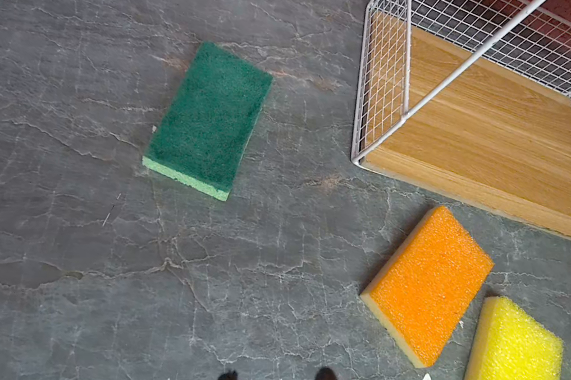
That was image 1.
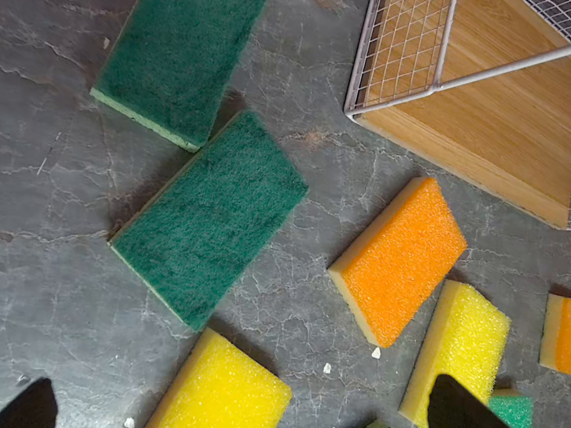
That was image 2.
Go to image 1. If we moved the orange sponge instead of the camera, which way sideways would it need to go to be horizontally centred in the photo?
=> left
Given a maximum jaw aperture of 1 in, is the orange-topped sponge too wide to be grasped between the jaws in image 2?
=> Yes.
